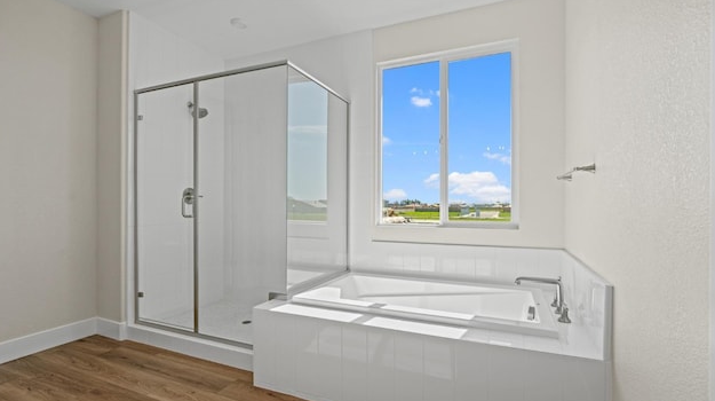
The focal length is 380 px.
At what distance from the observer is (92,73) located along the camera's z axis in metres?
2.97

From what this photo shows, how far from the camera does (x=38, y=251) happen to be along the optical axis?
263 centimetres

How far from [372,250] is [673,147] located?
7.32 ft

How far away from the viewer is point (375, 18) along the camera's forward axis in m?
2.93

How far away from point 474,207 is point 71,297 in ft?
9.99

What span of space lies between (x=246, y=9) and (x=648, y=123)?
264 cm

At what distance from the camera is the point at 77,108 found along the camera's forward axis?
2863 millimetres

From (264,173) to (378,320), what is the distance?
4.05ft

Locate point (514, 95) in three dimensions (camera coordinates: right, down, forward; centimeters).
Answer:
(112, -75, 276)

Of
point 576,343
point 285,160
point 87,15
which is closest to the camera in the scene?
point 576,343

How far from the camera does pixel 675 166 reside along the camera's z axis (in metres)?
1.00

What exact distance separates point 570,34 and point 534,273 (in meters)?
1.53

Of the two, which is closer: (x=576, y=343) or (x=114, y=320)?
(x=576, y=343)

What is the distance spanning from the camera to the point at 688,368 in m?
0.92

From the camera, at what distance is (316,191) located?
2.77 m

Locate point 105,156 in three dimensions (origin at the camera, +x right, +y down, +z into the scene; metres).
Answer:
(-1.94, -0.34, 2.96)

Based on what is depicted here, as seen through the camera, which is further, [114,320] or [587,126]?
[114,320]

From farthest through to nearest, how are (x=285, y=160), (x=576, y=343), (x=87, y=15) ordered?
(x=87, y=15) → (x=285, y=160) → (x=576, y=343)

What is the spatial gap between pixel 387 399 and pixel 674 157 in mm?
1492

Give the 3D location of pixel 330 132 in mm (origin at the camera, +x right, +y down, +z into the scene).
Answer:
(-211, -521, 2947)

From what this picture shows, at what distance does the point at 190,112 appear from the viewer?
281 cm

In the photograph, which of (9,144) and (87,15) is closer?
(9,144)

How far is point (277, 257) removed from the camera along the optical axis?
2.54m
